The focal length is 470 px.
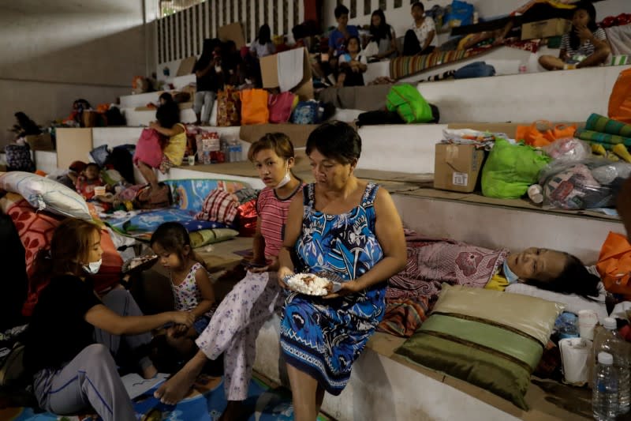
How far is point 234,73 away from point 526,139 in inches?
206

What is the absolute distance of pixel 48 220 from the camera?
2533 millimetres

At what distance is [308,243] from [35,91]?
11.0 m

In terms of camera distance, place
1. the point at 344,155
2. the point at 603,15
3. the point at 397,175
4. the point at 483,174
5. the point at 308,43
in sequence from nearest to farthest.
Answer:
the point at 344,155 → the point at 483,174 → the point at 397,175 → the point at 603,15 → the point at 308,43

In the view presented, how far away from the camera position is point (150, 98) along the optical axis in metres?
9.48

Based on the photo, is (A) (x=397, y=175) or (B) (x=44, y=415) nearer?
(B) (x=44, y=415)

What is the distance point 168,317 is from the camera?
180cm

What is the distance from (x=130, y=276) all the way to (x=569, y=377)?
2.31 meters

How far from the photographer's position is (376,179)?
375cm

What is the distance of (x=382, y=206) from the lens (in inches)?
66.1

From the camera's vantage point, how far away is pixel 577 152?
9.28 feet

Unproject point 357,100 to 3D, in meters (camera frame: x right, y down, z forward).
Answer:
(0.48, -1.25, 5.32)

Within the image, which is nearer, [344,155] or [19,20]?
[344,155]

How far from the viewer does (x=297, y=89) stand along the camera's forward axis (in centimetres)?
581

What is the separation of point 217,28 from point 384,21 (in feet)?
17.3

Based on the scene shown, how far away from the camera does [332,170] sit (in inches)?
64.4

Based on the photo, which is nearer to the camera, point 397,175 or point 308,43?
point 397,175

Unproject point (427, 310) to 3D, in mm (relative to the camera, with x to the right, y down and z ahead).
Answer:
(506, 451, 2096)

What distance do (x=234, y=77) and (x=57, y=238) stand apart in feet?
19.8

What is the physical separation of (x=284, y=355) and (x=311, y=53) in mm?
6582

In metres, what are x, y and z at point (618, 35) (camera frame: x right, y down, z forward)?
(2.67, -1.54, 4.10)

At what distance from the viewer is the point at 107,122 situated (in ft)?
29.1

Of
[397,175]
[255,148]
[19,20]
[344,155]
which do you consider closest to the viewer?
[344,155]
